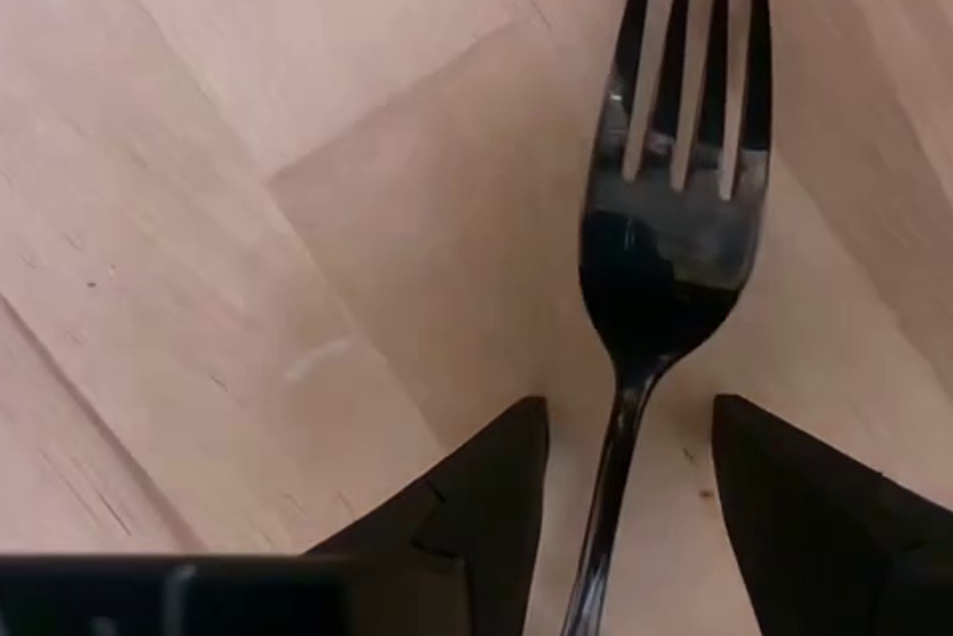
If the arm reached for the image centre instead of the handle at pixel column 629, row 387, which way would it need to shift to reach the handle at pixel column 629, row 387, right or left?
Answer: right
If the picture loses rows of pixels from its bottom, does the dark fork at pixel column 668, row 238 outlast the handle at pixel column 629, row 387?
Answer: yes
